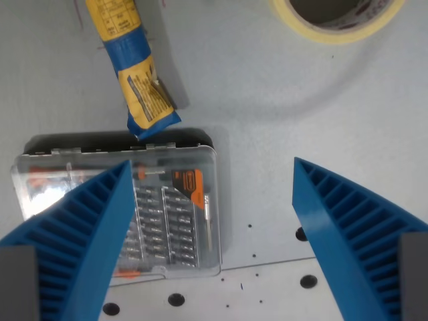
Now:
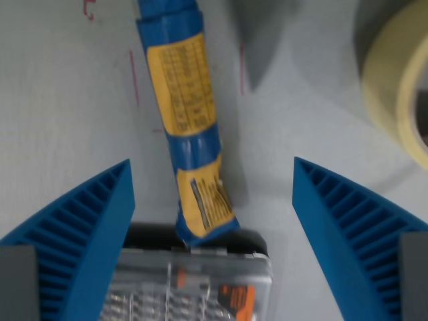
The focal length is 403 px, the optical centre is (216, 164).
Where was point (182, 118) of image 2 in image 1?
[109, 24]
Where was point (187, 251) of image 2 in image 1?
[143, 149]
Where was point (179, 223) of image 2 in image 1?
[129, 121]
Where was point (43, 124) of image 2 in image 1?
[12, 54]
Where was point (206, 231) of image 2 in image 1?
[150, 123]
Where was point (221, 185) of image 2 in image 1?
[157, 84]
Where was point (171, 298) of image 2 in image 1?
[138, 192]
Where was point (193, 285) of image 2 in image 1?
[153, 178]
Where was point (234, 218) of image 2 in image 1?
[174, 112]
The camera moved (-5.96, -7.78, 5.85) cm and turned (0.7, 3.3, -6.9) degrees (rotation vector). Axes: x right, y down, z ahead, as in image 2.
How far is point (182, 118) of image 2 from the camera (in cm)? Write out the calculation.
Same point in image 1: (109, 24)
Lens distortion: small
With the camera's turn undone = (109, 24) rotated by (-0.7, -3.3, 6.9) degrees = (102, 14)
Shift in y = 14 - 118 = -104 px
Pixels from centre = 14 - 164 = -150 px
Depth = (focal length * move down - pixels from centre * move ahead) / shift = (403 * (-7.78) - (-150) * 5.85) / (-104) = (-3135.34 - (-877.5)) / (-104) = -2257.84 / (-104) = 21.7 cm
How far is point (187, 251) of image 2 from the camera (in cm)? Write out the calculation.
Same point in image 1: (143, 149)
Lens distortion: small
With the camera's turn undone = (143, 149) rotated by (-0.7, -3.3, 6.9) degrees = (121, 144)
Shift in y = 144 - 251 = -107 px
Pixels from centre = 144 - 164 = -20 px
Depth = (focal length * move down - pixels from centre * move ahead) / shift = (403 * (-7.78) - (-20) * 5.85) / (-107) = (-3135.34 - (-117)) / (-107) = -3018.34 / (-107) = 28.2 cm
